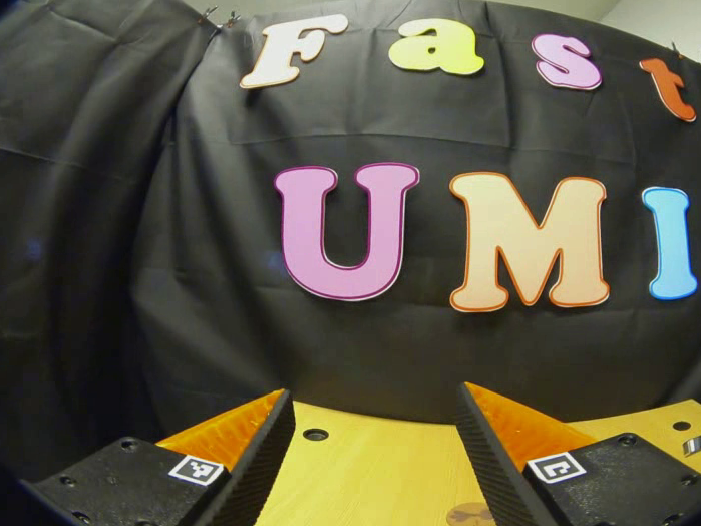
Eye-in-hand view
The point at <255, 389> and the point at <500, 383>: which one is nearer to the camera?
the point at <500, 383>
Give me the range from the camera to the point at <543, 199>. [cm]
54.0 centimeters
Quick check: how far is the point at <404, 480> from the point at <201, 180> (cm)?
87.9 centimeters
